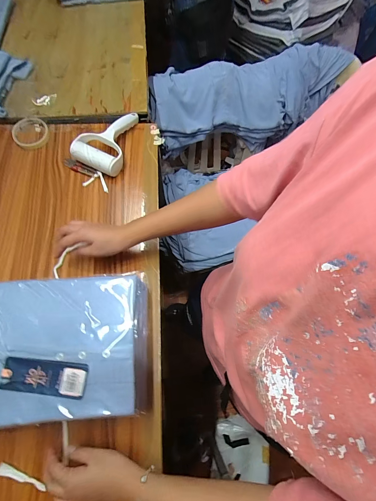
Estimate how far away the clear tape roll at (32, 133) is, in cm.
59.5
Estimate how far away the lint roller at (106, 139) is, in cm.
58.6
